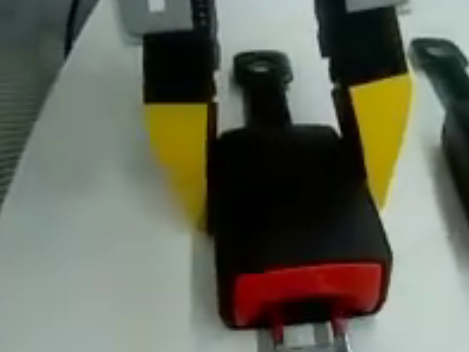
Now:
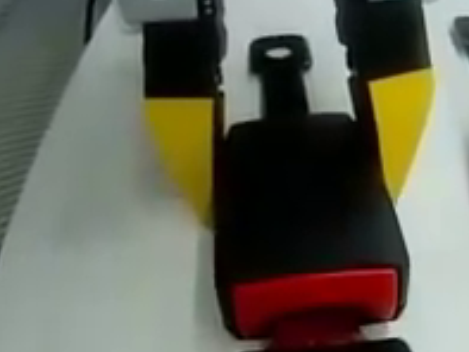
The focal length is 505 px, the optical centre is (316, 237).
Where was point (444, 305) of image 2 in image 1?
[417, 291]
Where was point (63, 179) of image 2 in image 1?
[47, 187]
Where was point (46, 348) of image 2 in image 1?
[37, 343]
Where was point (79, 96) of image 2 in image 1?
[60, 110]
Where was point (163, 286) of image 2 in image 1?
[150, 282]
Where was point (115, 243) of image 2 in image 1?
[102, 244]
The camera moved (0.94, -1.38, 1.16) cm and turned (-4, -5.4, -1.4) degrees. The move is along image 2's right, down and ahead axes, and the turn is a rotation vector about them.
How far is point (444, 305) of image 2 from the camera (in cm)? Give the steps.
In image 1: (417, 291)
Lens distortion: small
Without the rotation = (417, 291) rotated by (4, 5.4, 1.4) degrees = (466, 259)
Parallax in y = 259 − 305 = -46 px
Pixels from centre = 259 − 237 = 22 px
Depth = (focal length × move down − pixels from centre × move ahead) ÷ parallax = (505 × (-1.38) − 22 × 1.16) ÷ (-46) = (-696.9 − 25.52) ÷ (-46) = -722.42 ÷ (-46) = 15.7 cm
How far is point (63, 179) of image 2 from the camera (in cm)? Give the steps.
In image 1: (47, 187)
Lens distortion: too large to triangulate
Depth ≈ 18.8 cm
